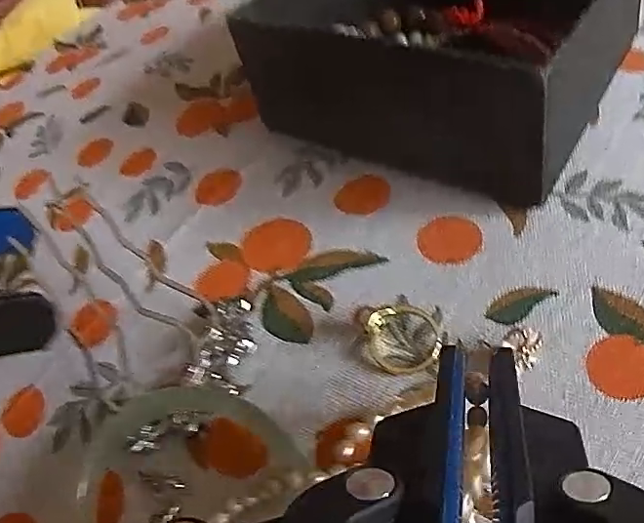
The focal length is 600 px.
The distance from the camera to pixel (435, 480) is 8.5 centimeters.
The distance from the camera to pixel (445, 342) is 16.8 centimeters.
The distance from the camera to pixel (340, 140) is 22.6 centimeters.
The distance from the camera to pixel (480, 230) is 19.1 centimeters.
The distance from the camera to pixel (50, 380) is 19.8 centimeters.
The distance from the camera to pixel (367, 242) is 20.0 centimeters.
